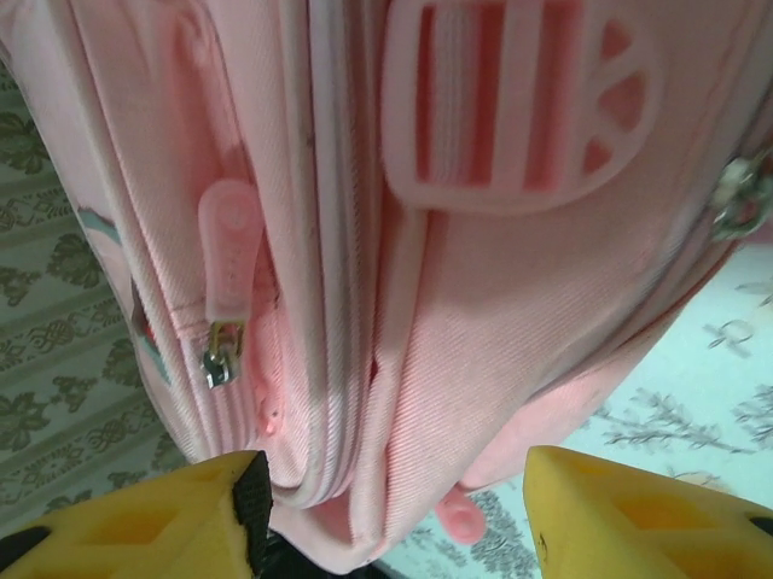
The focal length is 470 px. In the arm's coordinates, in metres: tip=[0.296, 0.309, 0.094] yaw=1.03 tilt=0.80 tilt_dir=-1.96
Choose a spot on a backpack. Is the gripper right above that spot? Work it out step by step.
Backpack: at (425, 340)
Spot straight below the gripper: (446, 425)
Offset right in the picture: about -0.008 m
Offset up in the picture: about 0.019 m
Picture right, in the arm's axes = (cos(yaw), sin(yaw)) = (cos(1.03), sin(1.03)) = (0.515, 0.857)
Picture up, in the arm's axes = (-sin(yaw), cos(yaw)) = (-0.857, 0.515)
Move = offset right * picture right + offset up * picture up = -0.008 * (0.515, 0.857) + 0.019 * (-0.857, 0.515) = (-0.020, 0.003) m
New position = tip + move = (0.296, 0.309) + (-0.020, 0.003) = (0.276, 0.312) m
Length of the move = sqrt((-0.020)^2 + 0.003^2) = 0.02022 m
Lined up (within 0.02 m)? 0.02022 >= 0.02, so no
